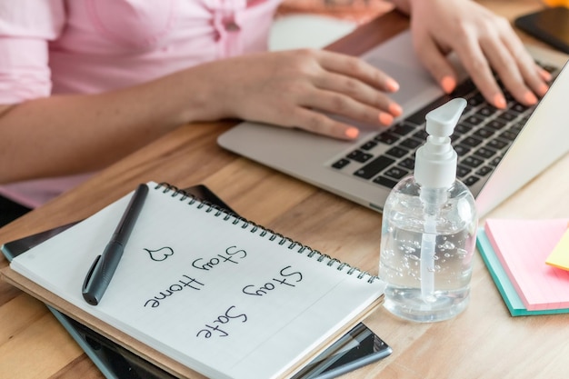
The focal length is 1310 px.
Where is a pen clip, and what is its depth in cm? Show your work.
Location: (88, 282)
Opposite edges: (87, 302), (97, 255)
Size in the image = sqrt((97 - 87)^2 + (302 - 255)^2) = 48 px
Actual size ≈ 3.5 cm
Distance = focal length * actual size / size in the image = 1310 * 3.5 / 48 = 95.5 cm
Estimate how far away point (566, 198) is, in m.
1.137
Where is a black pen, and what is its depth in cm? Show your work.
Location: (113, 251)
Opposite edges: (87, 302), (145, 184)
Size in the image = sqrt((145 - 87)^2 + (302 - 184)^2) = 131 px
Actual size ≈ 9.9 cm
Distance = focal length * actual size / size in the image = 1310 * 9.9 / 131 = 99.0 cm
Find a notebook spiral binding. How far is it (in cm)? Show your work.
Location: (264, 231)
Opposite edges: (156, 185), (374, 280)
Size in the image = sqrt((374 - 156)^2 + (280 - 185)^2) = 238 px
Actual size ≈ 18.9 cm
Distance = focal length * actual size / size in the image = 1310 * 18.9 / 238 = 104.0 cm
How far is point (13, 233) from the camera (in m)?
1.101
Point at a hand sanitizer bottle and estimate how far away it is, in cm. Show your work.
Location: (430, 229)
Opposite edges: (421, 320), (444, 104)
Size in the image = sqrt((444 - 421)^2 + (320 - 104)^2) = 217 px
Actual size ≈ 16.3 cm
Distance = focal length * actual size / size in the image = 1310 * 16.3 / 217 = 98.4 cm
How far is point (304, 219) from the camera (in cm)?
111.1
